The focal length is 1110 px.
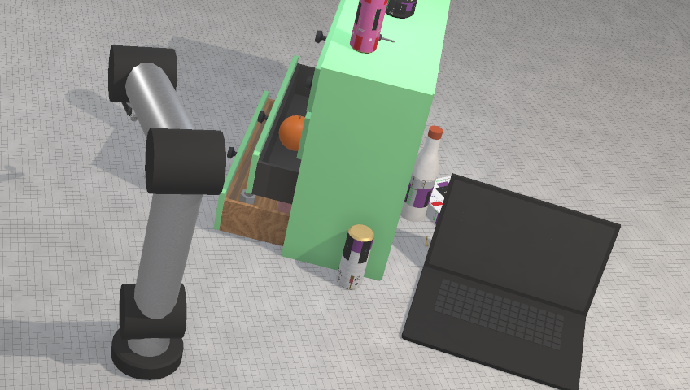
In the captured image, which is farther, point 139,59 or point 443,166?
point 443,166

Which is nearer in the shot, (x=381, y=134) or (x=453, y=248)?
(x=381, y=134)

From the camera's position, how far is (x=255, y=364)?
203.9 centimetres

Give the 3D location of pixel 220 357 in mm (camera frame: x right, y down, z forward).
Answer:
(-228, 298, 2037)

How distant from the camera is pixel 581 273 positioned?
2.296 meters

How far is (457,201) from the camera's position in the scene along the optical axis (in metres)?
2.293

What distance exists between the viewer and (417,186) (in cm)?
245.1

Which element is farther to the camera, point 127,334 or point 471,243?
point 471,243

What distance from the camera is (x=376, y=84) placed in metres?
2.056

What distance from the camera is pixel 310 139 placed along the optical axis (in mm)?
2143

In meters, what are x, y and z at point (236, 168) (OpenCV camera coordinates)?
(-0.230, -0.056, 2.353)

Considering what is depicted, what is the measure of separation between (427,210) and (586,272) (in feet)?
1.348

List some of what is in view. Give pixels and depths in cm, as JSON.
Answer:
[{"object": "laptop", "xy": [510, 282], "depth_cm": 233.4}, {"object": "can", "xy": [355, 257], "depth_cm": 221.4}]

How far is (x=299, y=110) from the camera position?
255.4 cm

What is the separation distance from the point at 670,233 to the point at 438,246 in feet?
2.230

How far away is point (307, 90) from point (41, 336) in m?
0.913

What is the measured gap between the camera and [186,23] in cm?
305.4

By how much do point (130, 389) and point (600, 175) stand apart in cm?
142.2
